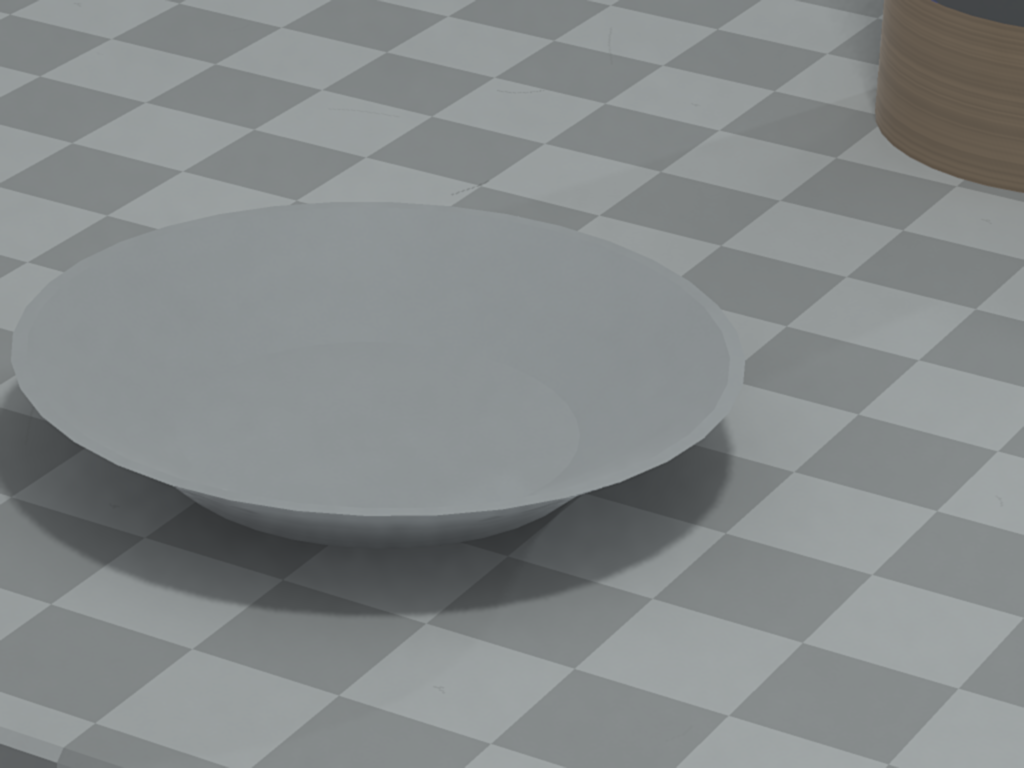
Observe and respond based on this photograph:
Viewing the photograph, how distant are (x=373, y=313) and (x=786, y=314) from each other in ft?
0.30

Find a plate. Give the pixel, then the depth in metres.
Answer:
(377, 367), 0.800 metres

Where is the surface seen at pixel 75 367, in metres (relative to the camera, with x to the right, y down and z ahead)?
(-0.085, -0.003, 0.768)

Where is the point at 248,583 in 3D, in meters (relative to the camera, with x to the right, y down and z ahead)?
(-0.049, 0.037, 0.724)

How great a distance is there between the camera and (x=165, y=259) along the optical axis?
80.8cm

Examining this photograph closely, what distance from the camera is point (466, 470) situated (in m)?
0.76

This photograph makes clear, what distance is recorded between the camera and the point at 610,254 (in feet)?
2.67

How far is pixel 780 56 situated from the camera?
3.213ft

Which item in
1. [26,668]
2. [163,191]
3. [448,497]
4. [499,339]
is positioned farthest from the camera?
[163,191]

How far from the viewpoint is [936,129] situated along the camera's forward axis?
0.91 meters

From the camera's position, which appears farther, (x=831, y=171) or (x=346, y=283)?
(x=831, y=171)

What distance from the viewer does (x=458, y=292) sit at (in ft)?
2.68

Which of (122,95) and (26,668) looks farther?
(122,95)

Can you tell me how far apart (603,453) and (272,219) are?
0.343 ft

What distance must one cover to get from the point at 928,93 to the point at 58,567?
10.91 inches

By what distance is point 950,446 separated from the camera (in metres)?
0.79

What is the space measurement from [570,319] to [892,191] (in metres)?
0.13

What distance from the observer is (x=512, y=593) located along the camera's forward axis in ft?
2.38
